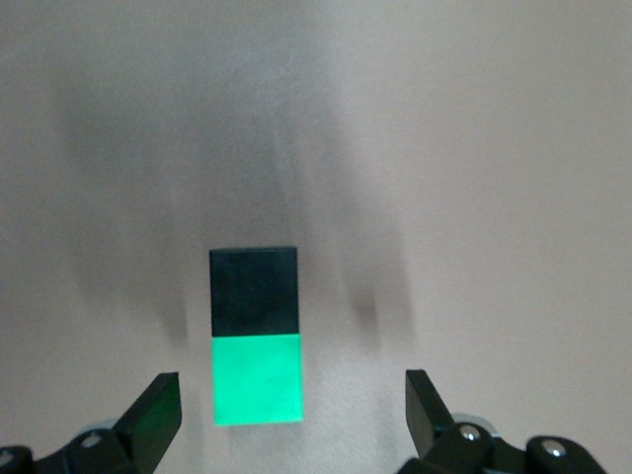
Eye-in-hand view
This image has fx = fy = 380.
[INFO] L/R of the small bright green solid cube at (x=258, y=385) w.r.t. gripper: left
